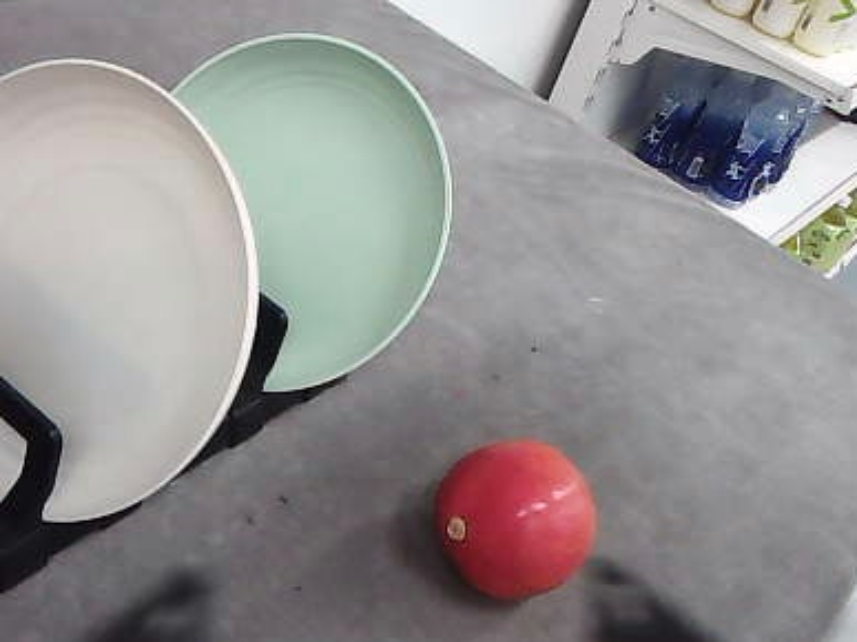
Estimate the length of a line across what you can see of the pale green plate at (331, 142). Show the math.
True size ≈ 18.8 cm
Edge pixels: (283, 35), (380, 348)
Size in the image = √((380 − 283)² + (348 − 35)²) = 328 px
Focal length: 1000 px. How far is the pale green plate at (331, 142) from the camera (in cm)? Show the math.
Depth = focal length × true size / size in the image = 1000 × 18.8 / 328 = 57.3 cm
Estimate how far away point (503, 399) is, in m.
0.655
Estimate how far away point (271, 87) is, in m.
0.583
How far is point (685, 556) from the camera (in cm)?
59.3
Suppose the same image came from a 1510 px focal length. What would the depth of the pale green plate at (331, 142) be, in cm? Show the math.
Depth = focal length × true size / size in the image = 1510 × 18.8 / 328 = 86.5 cm
